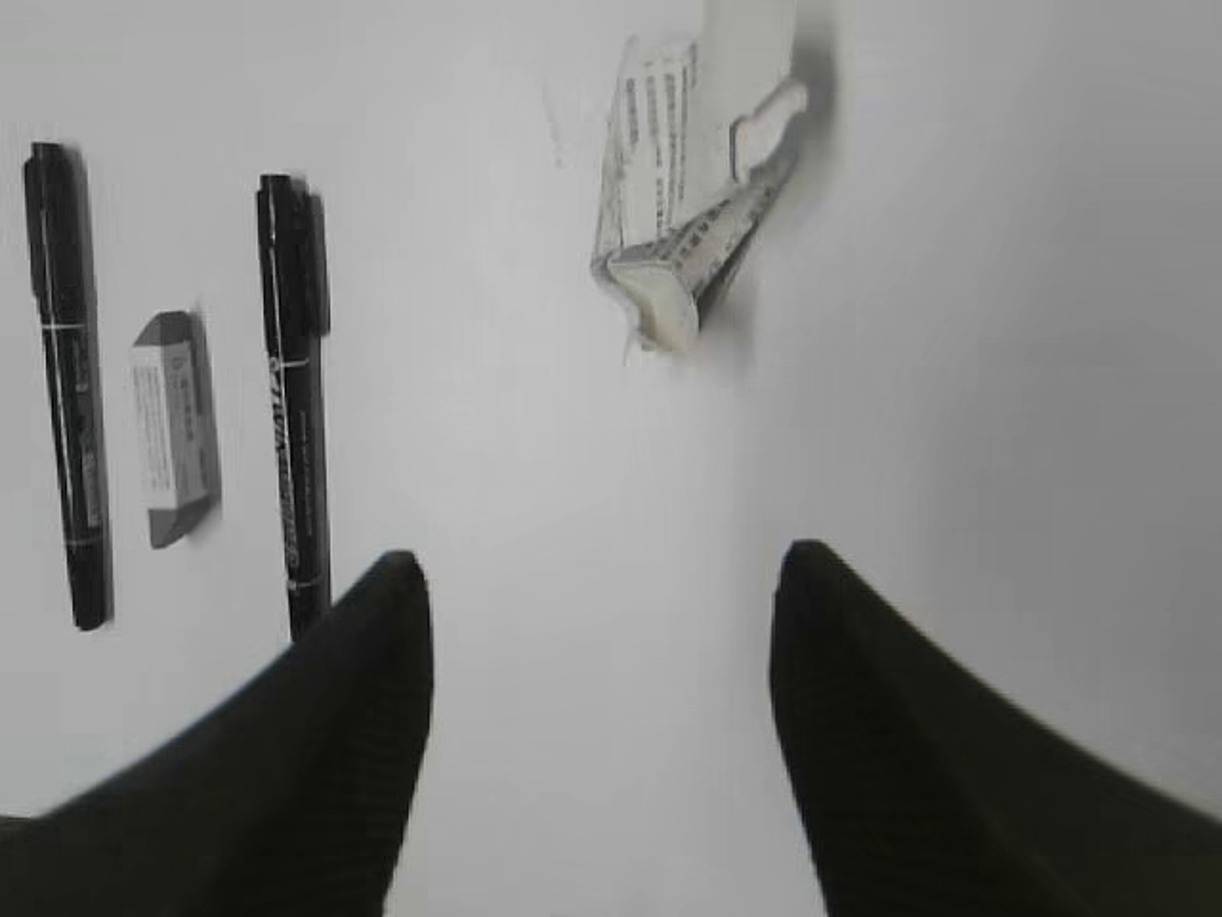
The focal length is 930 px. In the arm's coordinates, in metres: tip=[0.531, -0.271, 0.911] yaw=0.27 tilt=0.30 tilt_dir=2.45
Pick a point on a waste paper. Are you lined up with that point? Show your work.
Waste paper: at (697, 191)
Going straight down, the gripper lands at: (681, 429)
Error right in the picture ~ 0.004 m
Error up in the picture ~ 0.060 m
Picture right, in the arm's axes = (cos(yaw), sin(yaw)) = (cos(0.27), sin(0.27)) = (0.964, 0.267)
Picture up, in the arm's axes = (-sin(yaw), cos(yaw)) = (-0.267, 0.964)
Move = error right * picture right + error up * picture up = 0.004 * (0.964, 0.267) + 0.060 * (-0.267, 0.964) = (-0.012, 0.059) m
New position = tip + move = (0.531, -0.271) + (-0.012, 0.059) = (0.519, -0.212) m
Distance to move = sqrt((-0.012)**2 + 0.059**2) = 0.060 m
Lined up (within 0.02 m)? 0.060 >= 0.02, so no
